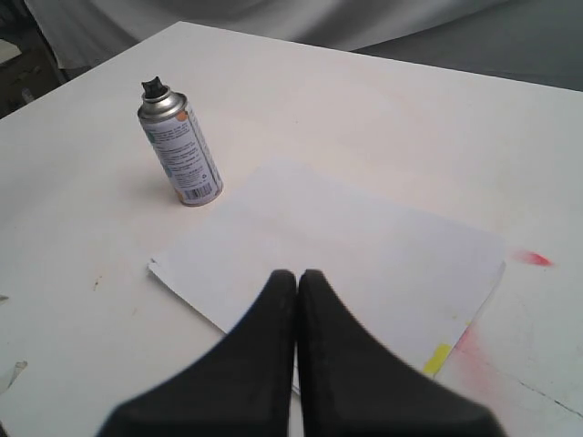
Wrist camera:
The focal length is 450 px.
1. tcp to the spray can located at x=167, y=117 along the approach axis, how far
I need it in cm.
38.4 cm
2. What left-right shift would put the TCP in line with the spray can located at x=167, y=117? I need it in cm.
12.9 cm left
